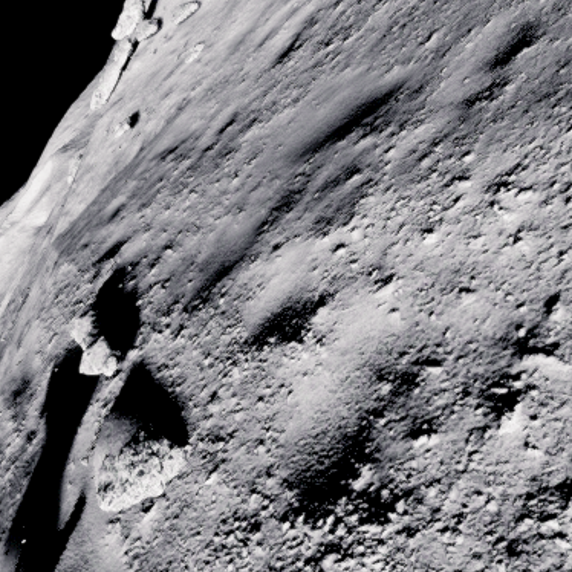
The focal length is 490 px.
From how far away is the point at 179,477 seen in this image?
325cm

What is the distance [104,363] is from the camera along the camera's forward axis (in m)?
4.46

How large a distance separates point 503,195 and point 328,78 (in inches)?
129

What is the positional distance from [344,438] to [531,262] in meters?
1.20

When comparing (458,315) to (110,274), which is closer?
(458,315)

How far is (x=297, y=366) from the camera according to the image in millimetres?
2984

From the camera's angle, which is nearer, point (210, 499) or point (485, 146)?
point (485, 146)

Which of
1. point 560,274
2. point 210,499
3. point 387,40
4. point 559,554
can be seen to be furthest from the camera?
point 387,40

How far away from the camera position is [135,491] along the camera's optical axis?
11.0 ft

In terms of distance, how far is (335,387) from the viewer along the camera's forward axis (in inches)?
106

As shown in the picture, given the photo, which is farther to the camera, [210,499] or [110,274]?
[110,274]

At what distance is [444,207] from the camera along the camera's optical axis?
2.73 metres

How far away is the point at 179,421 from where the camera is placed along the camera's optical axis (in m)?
3.56

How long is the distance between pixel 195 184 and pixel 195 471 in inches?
148

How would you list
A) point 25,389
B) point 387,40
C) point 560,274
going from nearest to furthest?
1. point 560,274
2. point 387,40
3. point 25,389

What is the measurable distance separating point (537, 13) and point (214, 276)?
10.1ft

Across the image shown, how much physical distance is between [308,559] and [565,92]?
2.62 metres

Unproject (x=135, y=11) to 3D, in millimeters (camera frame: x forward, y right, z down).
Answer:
(14218, -4710, -8566)

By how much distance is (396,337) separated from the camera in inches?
101

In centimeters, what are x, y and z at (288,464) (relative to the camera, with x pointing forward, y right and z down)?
(268, 1, 91)

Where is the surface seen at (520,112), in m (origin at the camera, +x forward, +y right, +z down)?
(2.68, 1.31, -0.98)

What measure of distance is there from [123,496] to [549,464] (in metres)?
2.64

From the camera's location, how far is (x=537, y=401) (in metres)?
1.96
